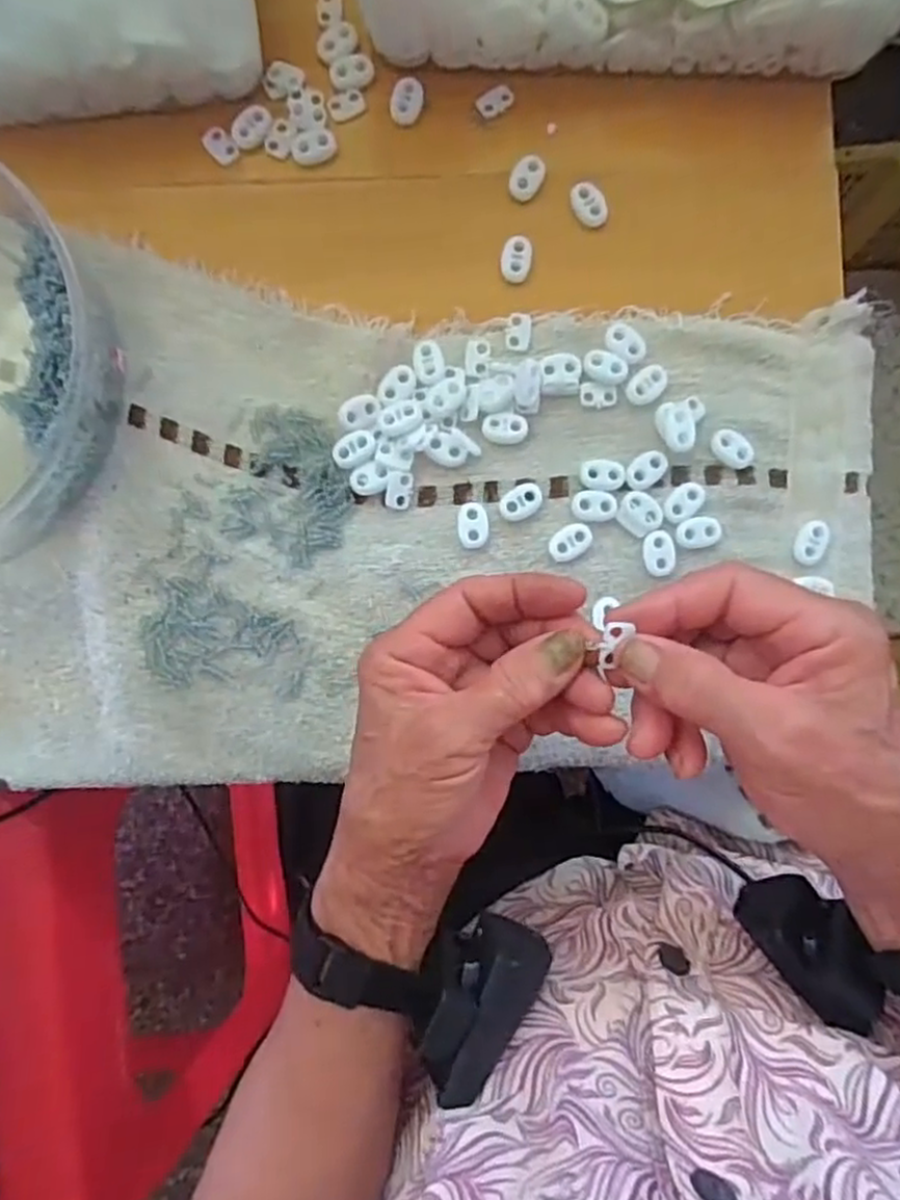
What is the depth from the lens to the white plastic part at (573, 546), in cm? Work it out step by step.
Edge pixels: (550, 557), (590, 528)
Actual size parallel to the image plane: about 2.4 cm
Size in pixels = sqrt((590 - 550)^2 + (557 - 528)^2) = 49 px
Focal length: about 740 px
Distance = focal length * actual size / size in pixels = 740 * 2.4 / 49 = 36.2 cm
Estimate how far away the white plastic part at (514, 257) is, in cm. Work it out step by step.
Edge pixels: (516, 235), (516, 285)
Actual size parallel to the image plane: about 2.6 cm
Size in pixels = 285 - 235 = 50 px
Distance = focal length * actual size / size in pixels = 740 * 2.6 / 50 = 38.5 cm
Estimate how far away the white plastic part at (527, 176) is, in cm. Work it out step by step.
Edge pixels: (527, 155), (527, 202)
Actual size parallel to the image plane: about 2.4 cm
Size in pixels = 202 - 155 = 47 px
Distance = focal length * actual size / size in pixels = 740 * 2.4 / 47 = 37.8 cm
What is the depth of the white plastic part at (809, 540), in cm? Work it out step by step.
Edge pixels: (812, 520), (812, 566)
Actual size parallel to the image plane: about 2.3 cm
Size in pixels = 566 - 520 = 46 px
Distance = focal length * actual size / size in pixels = 740 * 2.3 / 46 = 37.0 cm
